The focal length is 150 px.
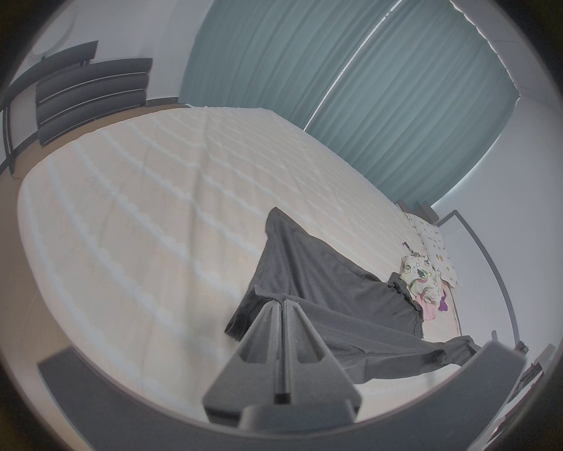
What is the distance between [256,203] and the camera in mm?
310

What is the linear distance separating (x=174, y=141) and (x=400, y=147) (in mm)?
1763

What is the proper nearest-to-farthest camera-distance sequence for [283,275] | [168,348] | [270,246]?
[168,348] → [283,275] → [270,246]

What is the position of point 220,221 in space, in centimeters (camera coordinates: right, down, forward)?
(-9.8, -0.7, 24.3)

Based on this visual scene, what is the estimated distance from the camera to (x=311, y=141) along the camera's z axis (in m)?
0.95

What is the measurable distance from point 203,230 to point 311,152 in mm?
724

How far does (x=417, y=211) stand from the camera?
4.595 feet

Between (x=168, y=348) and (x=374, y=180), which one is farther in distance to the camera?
(x=374, y=180)

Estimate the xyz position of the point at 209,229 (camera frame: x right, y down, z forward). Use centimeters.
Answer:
(-11.0, 0.7, 22.3)

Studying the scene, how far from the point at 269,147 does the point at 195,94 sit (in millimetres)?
1835

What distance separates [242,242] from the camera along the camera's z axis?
0.24 metres

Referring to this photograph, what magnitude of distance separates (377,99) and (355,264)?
1527 millimetres

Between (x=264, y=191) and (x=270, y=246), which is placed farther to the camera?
(x=264, y=191)

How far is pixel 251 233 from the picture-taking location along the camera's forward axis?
0.26m

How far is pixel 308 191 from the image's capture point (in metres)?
0.45

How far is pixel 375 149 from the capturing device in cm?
125.2

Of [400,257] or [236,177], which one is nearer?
[236,177]

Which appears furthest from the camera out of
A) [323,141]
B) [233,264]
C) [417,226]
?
[323,141]

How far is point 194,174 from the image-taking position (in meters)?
0.27

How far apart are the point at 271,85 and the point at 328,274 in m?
1.71

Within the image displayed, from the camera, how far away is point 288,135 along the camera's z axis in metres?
0.76

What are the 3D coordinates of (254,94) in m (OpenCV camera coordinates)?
(-0.268, -1.334, 1.250)

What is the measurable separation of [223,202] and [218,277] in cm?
13.8
